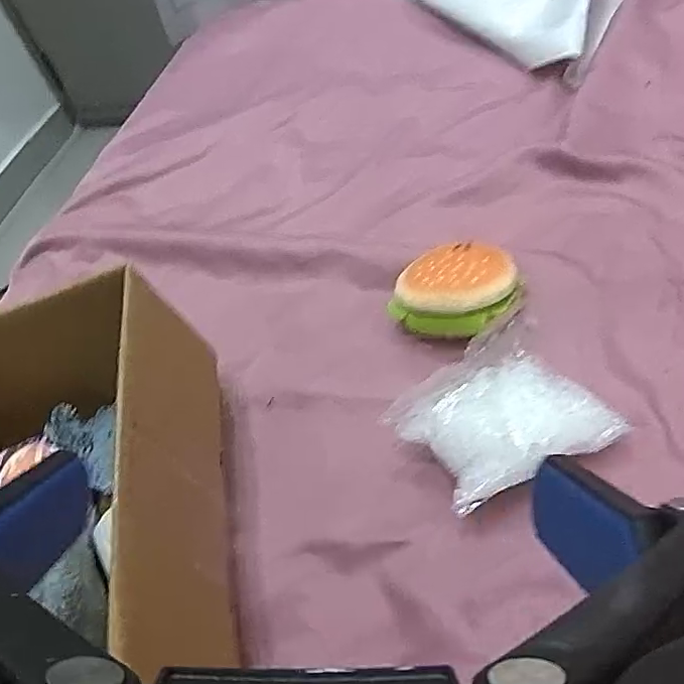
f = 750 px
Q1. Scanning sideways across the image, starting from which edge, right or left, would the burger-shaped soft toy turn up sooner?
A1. Right.

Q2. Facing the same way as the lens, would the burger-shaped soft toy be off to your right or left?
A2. Right.

